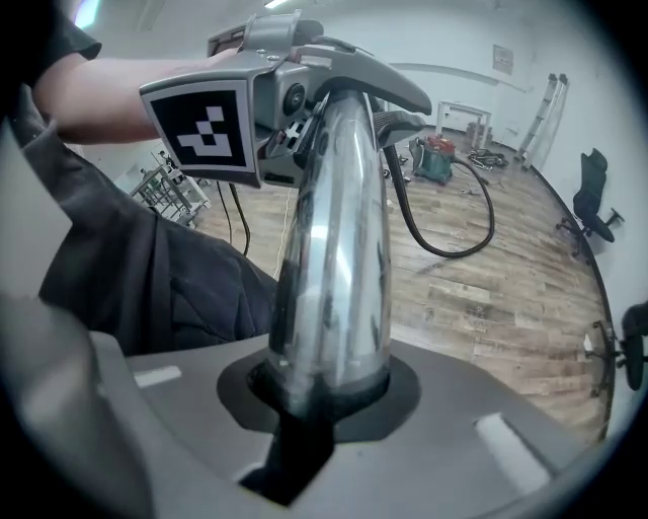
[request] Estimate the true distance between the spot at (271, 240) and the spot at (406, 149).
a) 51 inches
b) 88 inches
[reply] b
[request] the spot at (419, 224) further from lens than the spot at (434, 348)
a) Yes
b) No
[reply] a
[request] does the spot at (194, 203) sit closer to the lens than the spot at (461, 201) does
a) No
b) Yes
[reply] a
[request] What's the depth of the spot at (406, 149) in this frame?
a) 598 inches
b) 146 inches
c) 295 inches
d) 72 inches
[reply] d
